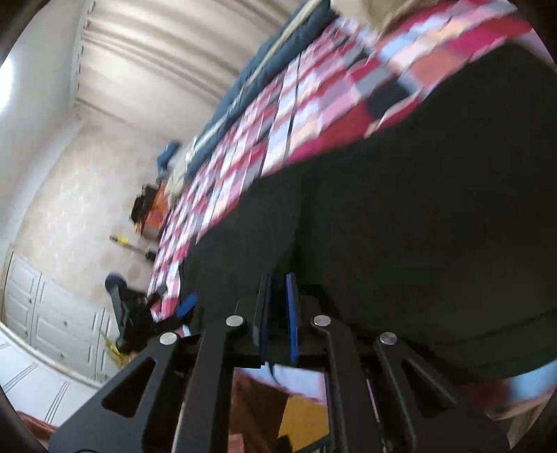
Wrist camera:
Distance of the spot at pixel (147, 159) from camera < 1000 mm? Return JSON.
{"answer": false}

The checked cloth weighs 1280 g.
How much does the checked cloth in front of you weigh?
The checked cloth weighs 1280 g.

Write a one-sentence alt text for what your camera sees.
A robot gripper reaches toward a large piece of black fabric, with a red, white and dark checked cloth behind it.

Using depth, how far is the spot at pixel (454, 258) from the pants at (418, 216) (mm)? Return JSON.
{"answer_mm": 34}

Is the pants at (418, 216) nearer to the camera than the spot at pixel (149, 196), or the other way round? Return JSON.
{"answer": "pants at (418, 216)"}

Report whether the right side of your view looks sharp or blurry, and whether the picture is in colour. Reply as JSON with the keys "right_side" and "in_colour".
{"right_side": "blurry", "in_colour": true}

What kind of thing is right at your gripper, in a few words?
Soft black fabric

